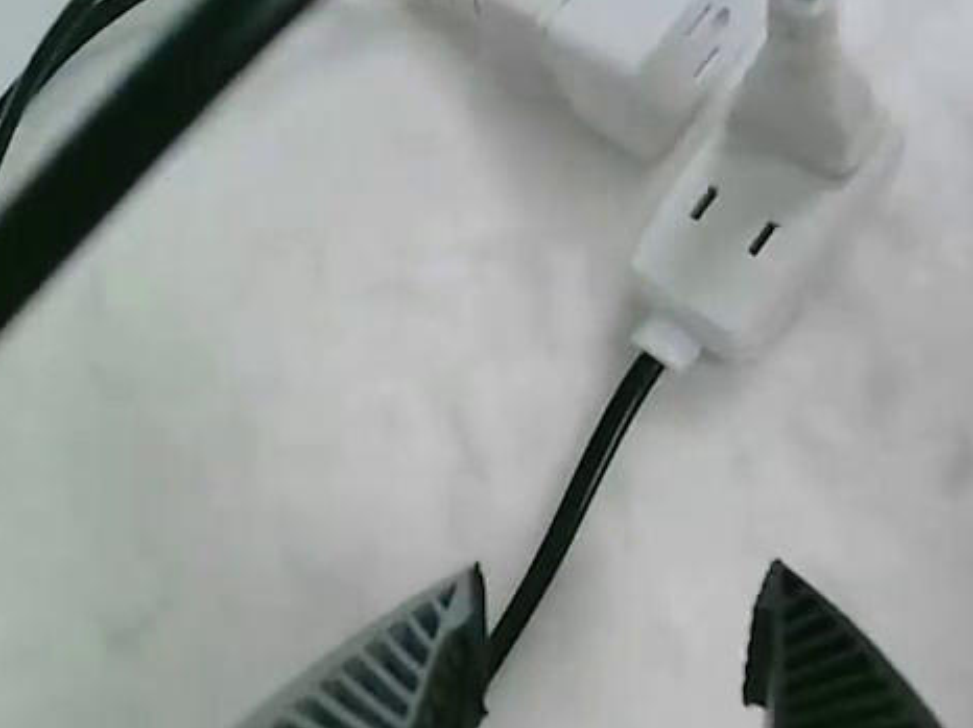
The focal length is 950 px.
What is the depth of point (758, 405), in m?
0.16
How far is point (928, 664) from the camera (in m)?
0.14
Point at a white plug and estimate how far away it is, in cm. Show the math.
Pixel: (765, 207)
Opposite edges: (680, 368), (846, 55)
Apparent span = sqrt((846 - 680)^2 + (368 - 55)^2) = 354 px
True span: about 5.1 cm
Depth = focal length * true span / apparent span = 950 * 5.1 / 354 = 13.7 cm
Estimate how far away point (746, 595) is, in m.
0.15
